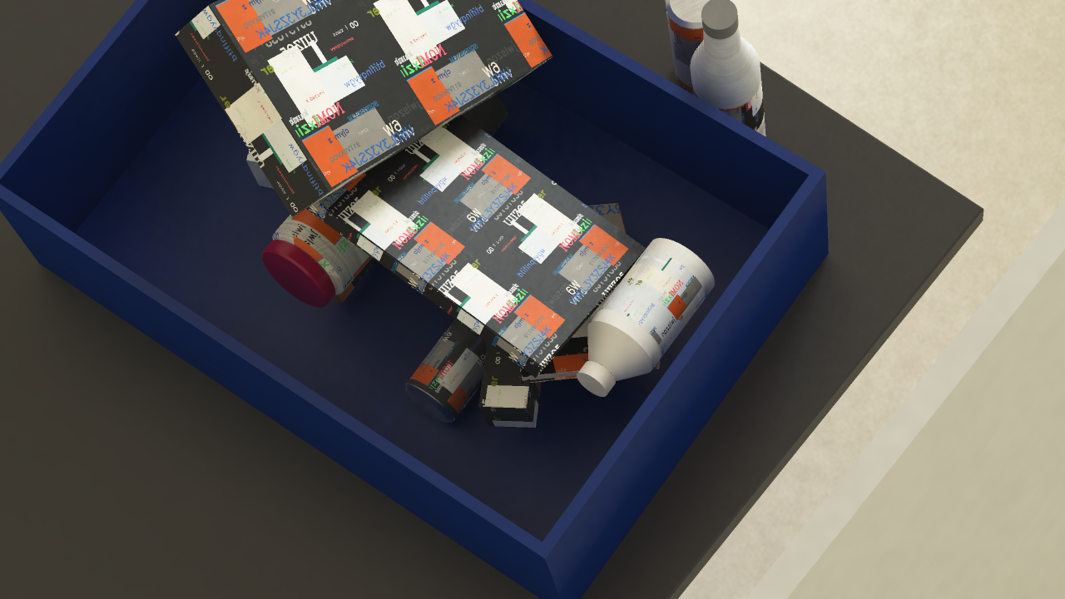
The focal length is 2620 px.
Input: Work out how far the surface at (509, 358) is from the camera's viewpoint. (Unit: metres) Leave out the unit.
Output: 2.12
Input: Find the distance between the bottle at (644, 314) and the camera. (Unit: metres) Leave out the unit.
Output: 2.15
Input: What's the camera depth reading for the box at (352, 77)? (Unit: metres) Leave out the unit.
Output: 2.12
Input: Check: the surface at (610, 235) nearer than 1m to camera? Write 1 for yes and 0 for no.
Output: 0
Input: Please tell me the depth of the surface at (423, 33) as seen from the camera. (Unit: metres) Leave out the unit.
Output: 2.18
